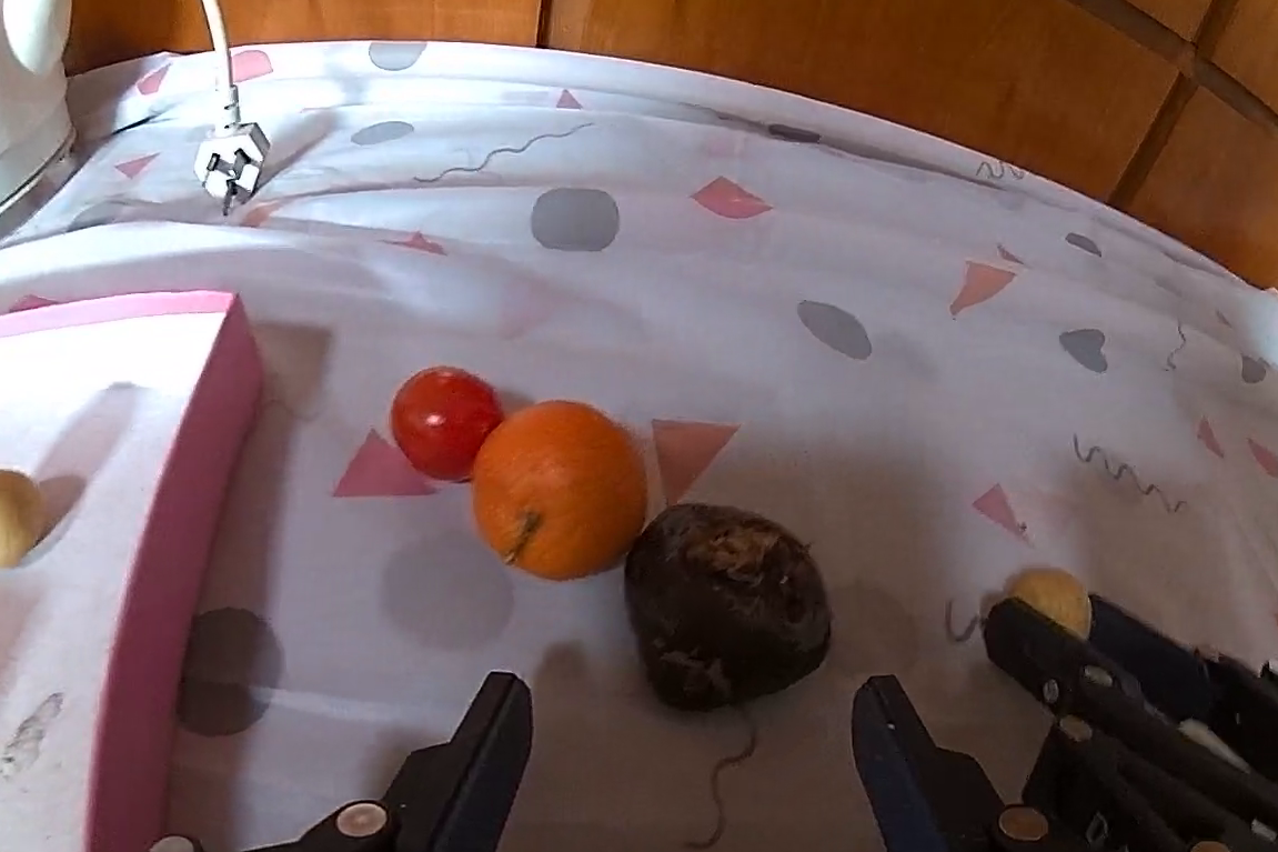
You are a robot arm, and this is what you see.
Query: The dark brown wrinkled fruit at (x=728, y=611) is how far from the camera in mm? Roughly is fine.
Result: 138
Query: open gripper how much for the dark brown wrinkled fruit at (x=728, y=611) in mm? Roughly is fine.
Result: 43
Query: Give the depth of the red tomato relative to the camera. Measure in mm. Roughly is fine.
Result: 150
